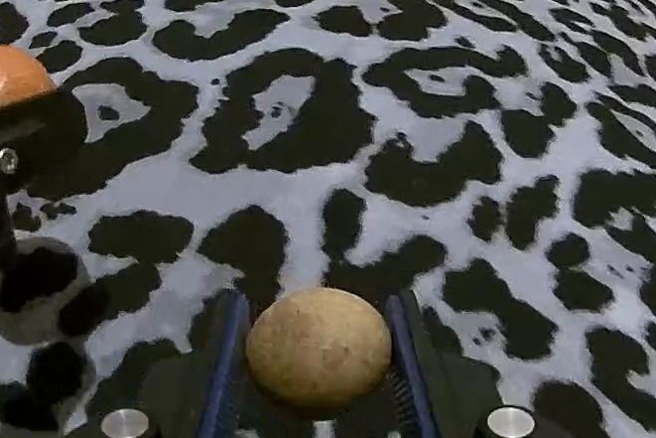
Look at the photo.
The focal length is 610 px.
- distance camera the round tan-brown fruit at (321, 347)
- 4.1 in
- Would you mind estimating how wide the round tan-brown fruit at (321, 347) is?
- 1.0 in
